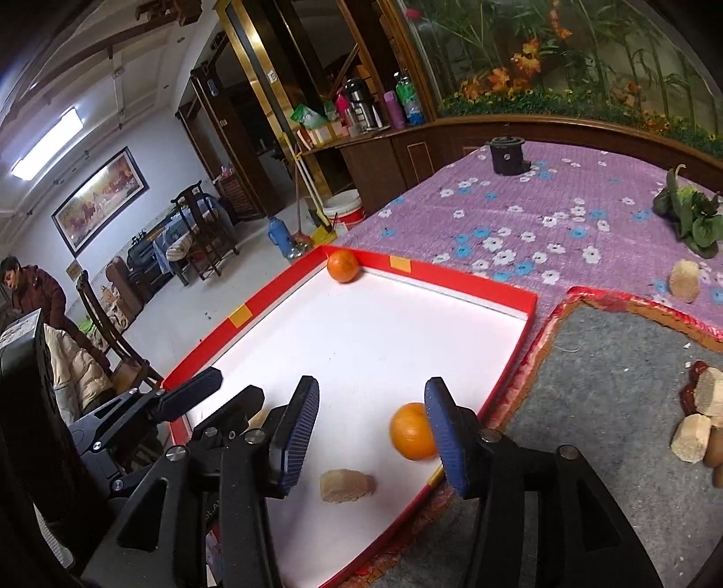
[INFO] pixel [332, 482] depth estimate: 12.8 cm
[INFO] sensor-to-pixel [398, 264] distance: 26.5 cm
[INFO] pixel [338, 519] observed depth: 12.9 cm
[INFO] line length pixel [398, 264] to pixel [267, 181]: 380.7 cm
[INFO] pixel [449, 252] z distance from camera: 29.1 cm
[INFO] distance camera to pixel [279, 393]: 21.4 cm
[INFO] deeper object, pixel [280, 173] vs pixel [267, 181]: pixel [280, 173]
